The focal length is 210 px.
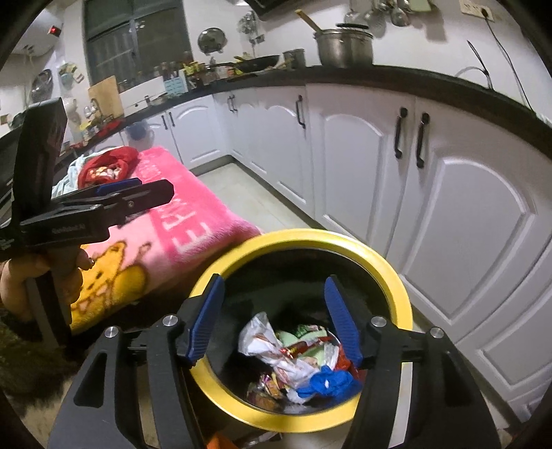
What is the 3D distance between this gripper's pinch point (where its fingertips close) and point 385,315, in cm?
18.1

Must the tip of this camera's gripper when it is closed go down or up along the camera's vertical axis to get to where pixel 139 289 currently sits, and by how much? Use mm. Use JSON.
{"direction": "down", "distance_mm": 47}

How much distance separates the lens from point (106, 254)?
0.880 ft

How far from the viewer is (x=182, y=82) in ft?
5.354

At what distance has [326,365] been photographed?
30.6 centimetres

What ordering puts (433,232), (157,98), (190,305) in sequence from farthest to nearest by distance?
(157,98) > (433,232) > (190,305)

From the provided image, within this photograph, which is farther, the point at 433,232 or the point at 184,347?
the point at 433,232

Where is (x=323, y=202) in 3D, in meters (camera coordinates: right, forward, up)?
(0.198, 0.831, 0.097)

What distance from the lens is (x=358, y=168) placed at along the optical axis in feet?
1.874

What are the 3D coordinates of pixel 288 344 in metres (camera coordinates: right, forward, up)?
(0.029, 0.381, -0.237)

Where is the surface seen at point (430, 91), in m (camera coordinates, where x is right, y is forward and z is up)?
(0.297, 0.255, 0.257)

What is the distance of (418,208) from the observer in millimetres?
432

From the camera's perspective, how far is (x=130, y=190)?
0.118 meters

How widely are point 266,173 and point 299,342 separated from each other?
1059 mm

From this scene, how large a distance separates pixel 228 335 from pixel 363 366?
0.289 m

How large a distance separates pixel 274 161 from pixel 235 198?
0.437 meters

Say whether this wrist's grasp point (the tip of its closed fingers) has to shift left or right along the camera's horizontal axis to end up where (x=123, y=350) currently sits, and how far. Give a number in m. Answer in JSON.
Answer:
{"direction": "left", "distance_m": 0.059}

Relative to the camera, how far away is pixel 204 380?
0.546 feet

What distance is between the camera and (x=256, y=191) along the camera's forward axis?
4.654 feet

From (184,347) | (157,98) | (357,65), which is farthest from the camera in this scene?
(157,98)

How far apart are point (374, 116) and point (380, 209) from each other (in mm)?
265

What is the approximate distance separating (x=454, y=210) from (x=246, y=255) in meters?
0.438

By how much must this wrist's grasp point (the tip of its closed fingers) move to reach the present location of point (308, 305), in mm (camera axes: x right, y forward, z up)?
(69, 278, -123)

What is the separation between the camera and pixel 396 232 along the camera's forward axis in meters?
0.535

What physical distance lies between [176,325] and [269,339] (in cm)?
27.8

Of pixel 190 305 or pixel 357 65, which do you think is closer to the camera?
pixel 190 305
